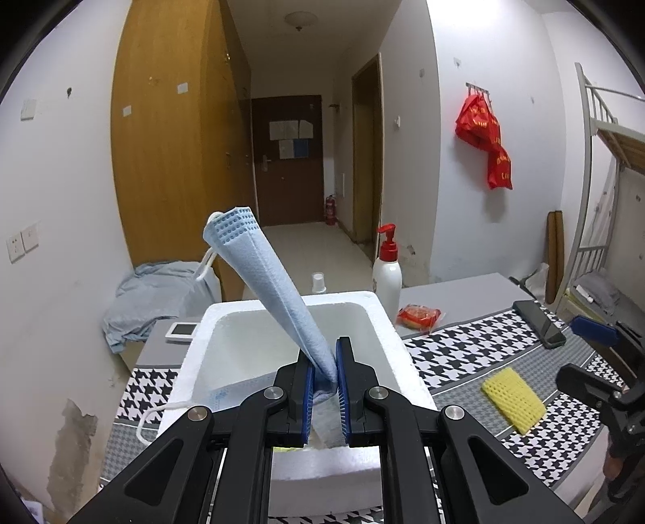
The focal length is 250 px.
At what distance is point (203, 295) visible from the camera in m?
1.166

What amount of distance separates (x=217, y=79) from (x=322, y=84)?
8.118 feet

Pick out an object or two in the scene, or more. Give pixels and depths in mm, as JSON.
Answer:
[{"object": "white foam box", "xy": [194, 355], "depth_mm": 174}, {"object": "folded blue face mask", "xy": [258, 262], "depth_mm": 92}, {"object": "sponge", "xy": [514, 399], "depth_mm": 251}]

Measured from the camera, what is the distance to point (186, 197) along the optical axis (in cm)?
111.9

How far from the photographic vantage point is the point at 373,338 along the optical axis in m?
0.201

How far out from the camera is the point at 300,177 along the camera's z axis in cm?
352.6

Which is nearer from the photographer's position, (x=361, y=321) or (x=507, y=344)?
(x=361, y=321)

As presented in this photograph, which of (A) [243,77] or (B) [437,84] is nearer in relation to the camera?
(B) [437,84]

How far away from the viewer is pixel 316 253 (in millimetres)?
2740

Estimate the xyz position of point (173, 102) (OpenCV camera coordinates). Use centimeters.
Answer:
(-77.7, -91.8, 85.2)

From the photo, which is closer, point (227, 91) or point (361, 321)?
point (361, 321)

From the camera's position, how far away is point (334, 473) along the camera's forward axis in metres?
0.096

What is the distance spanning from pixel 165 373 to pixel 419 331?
0.460 m

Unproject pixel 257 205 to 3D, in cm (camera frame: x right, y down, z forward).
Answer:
(-102.1, -115.5, 360.0)

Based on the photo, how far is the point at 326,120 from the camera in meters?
3.158

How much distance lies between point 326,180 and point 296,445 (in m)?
3.887

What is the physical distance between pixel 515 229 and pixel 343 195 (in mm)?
2277

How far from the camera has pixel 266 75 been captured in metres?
2.660
